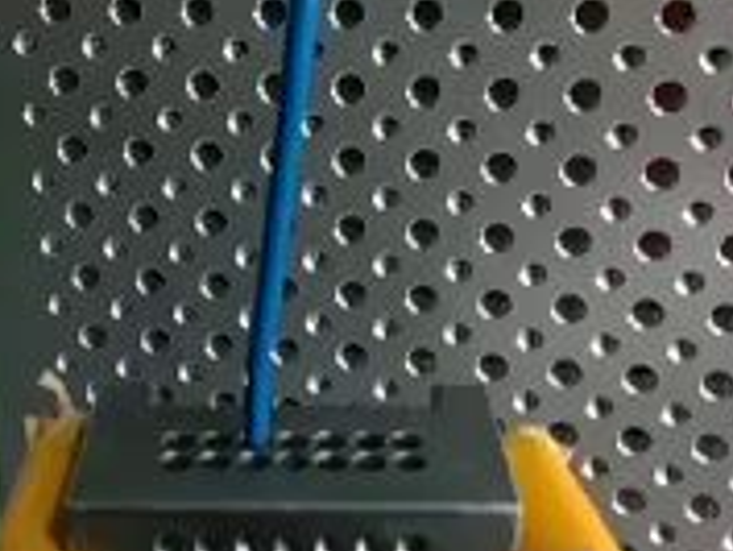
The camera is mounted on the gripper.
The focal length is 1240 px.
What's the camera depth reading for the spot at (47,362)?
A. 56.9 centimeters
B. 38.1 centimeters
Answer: B.
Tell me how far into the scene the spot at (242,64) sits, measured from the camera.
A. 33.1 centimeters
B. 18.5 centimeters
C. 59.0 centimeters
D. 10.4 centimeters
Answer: A.
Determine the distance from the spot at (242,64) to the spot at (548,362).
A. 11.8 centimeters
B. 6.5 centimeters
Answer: A.
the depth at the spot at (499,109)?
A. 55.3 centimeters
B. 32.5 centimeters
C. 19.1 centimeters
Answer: B.
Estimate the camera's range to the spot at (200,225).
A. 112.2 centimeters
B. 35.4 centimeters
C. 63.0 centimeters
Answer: B.
